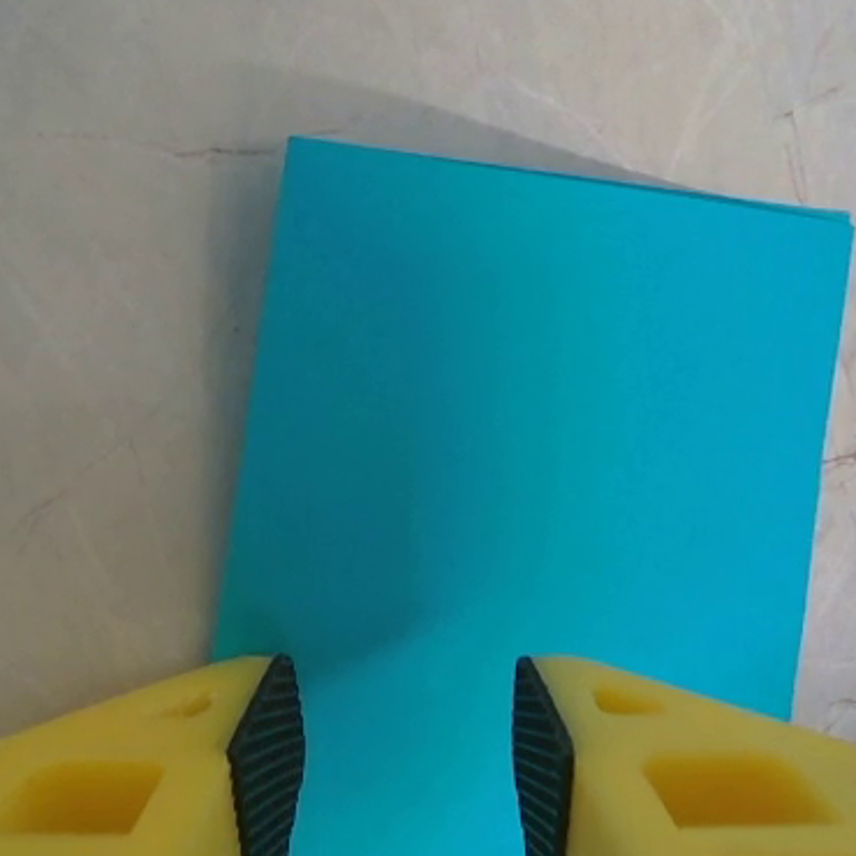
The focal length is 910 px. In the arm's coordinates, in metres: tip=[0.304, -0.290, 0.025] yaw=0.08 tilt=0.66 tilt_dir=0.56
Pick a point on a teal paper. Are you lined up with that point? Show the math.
Teal paper: at (540, 396)
Spot straight below the gripper: (362, 674)
Gap right in the picture ≈ 0.023 m
Gap up in the picture ≈ 0.028 m
Picture right, in the arm's axes = (cos(yaw), sin(yaw)) = (cos(0.08), sin(0.08)) = (0.997, 0.080)
Picture up, in the arm's axes = (-sin(yaw), cos(yaw)) = (-0.080, 0.997)
Move = gap right · picture right + gap up · picture up = 0.023 · (0.997, 0.080) + 0.028 · (-0.080, 0.997) = (0.021, 0.030) m
Target = tip + move = (0.304, -0.290) + (0.021, 0.030) = (0.325, -0.260) m
Length of the move = √(0.021² + 0.030²) = 0.037 m
Lined up (within 0.02 m)? 0.037 ≥ 0.02, so no
